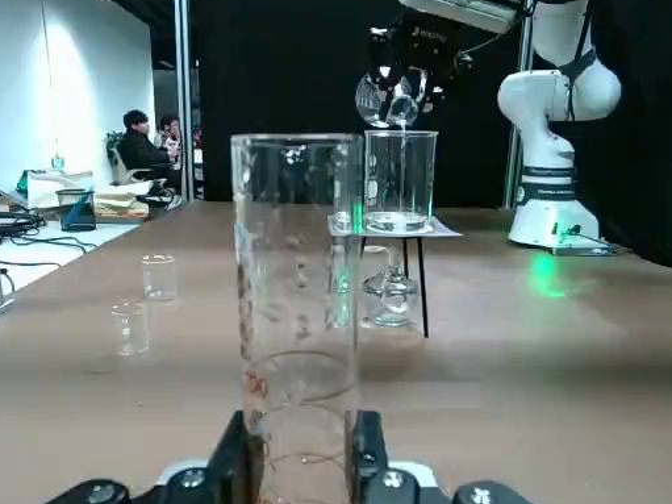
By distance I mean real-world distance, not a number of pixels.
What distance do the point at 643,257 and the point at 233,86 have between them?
134.7 cm

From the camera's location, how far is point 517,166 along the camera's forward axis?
1816 mm

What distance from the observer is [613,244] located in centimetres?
123.5

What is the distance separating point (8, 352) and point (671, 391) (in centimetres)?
70.1

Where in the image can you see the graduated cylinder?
[296, 279]

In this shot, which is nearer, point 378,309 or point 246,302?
point 246,302

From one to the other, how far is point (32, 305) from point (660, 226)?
3.907ft

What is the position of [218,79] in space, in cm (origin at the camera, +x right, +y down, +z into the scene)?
(-40.0, -58.8, 176.1)

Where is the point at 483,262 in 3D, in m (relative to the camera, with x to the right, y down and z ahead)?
(0.298, 0.022, 1.034)

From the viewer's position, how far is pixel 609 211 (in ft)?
4.185

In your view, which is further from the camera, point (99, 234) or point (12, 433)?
point (99, 234)

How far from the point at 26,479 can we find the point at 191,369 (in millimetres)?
195

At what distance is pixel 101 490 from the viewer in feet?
0.337

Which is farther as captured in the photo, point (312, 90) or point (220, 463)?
point (312, 90)

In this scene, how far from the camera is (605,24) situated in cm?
130.8

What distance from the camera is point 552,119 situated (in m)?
1.148

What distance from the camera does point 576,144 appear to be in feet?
3.934

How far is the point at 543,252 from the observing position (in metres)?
1.151

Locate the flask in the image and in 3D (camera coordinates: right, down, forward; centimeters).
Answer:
(370, 101), at (5.7, -25.1, 86.6)
